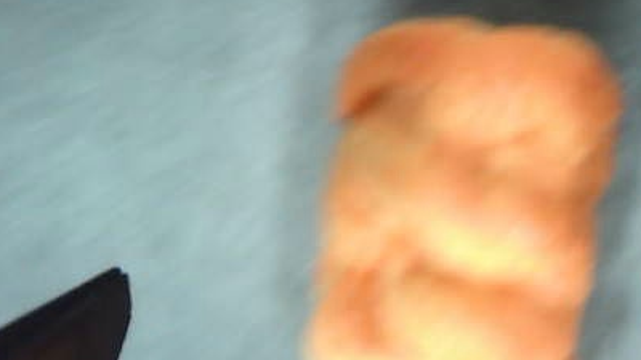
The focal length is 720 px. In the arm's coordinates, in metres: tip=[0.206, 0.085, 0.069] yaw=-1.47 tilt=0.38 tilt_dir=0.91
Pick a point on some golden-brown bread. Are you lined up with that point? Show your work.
Golden-brown bread: pixel (460, 247)
Where the gripper would land: (403, 283)
Gap right in the image ≈ 0.010 m
Gap up in the image ≈ 0.007 m
Image right, in the arm's axes = (cos(yaw), sin(yaw)) = (cos(-1.47), sin(-1.47)) = (0.101, -0.995)
Image up, in the arm's axes = (-sin(yaw), cos(yaw)) = (0.995, 0.101)
Move = gap right * image right + gap up * image up = 0.010 * (0.101, -0.995) + 0.007 * (0.995, 0.101) = (0.008, -0.009) m
Target = tip + move = (0.206, 0.085) + (0.008, -0.009) = (0.214, 0.076) m
Length of the move = sqrt(0.008^2 + (-0.009)^2) = 0.012 m
Lined up (within 0.02 m)? 0.012 < 0.02, so yes
